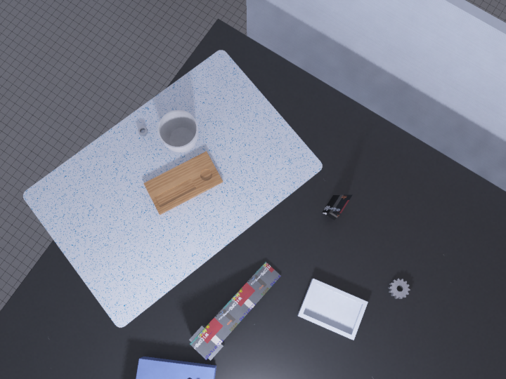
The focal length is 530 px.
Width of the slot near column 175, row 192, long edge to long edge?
1 inch
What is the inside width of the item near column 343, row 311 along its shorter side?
3 inches
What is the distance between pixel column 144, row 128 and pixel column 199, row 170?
6 inches
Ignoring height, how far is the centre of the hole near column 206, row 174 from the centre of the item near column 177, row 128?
4 inches
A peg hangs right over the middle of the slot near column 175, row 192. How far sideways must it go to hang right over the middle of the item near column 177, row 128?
5 inches
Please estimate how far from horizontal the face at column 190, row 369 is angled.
0°
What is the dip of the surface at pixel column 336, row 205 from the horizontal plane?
70°
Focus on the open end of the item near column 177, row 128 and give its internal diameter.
3 inches
